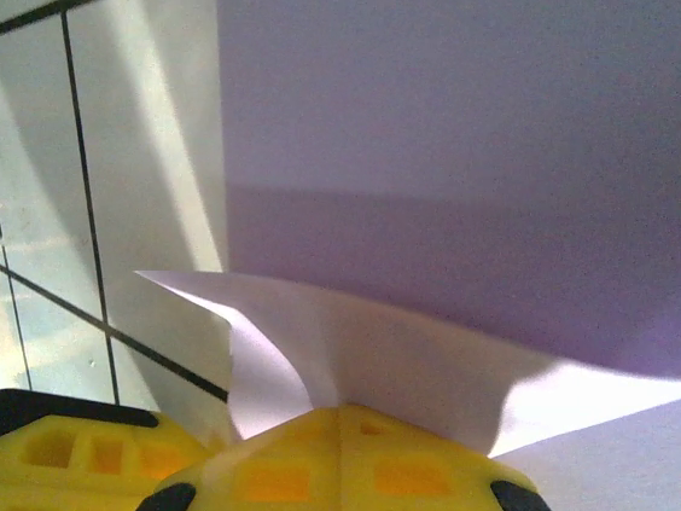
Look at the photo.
[request] Estimate how far the spot at pixel column 106, row 507 lies from the spot at pixel column 244, row 276 in the physical scene. In cm, please.
[reply] 5.6 centimeters.
[request] Of the spot at pixel column 331, row 192 and the spot at pixel column 56, row 102, which one is farther from the camera?
[reply] The spot at pixel column 56, row 102.
[request] What's the as-the-crow-flies distance from the spot at pixel column 331, row 192 to the spot at pixel column 174, row 348, in cm?
[reply] 7.6 centimeters.
